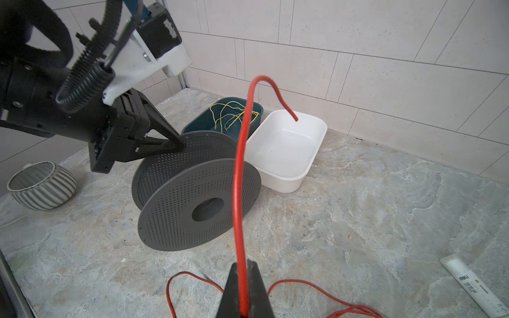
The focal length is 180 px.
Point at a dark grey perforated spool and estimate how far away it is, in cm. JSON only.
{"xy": [209, 145], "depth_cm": 29.0}
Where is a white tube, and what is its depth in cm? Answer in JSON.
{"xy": [456, 264], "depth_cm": 29.2}
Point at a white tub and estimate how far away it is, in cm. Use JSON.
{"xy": [283, 144], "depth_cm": 52.7}
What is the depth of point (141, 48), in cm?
15.0
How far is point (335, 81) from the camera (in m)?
0.51
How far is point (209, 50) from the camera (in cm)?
68.1
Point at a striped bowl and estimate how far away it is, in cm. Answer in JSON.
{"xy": [41, 187], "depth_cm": 38.0}
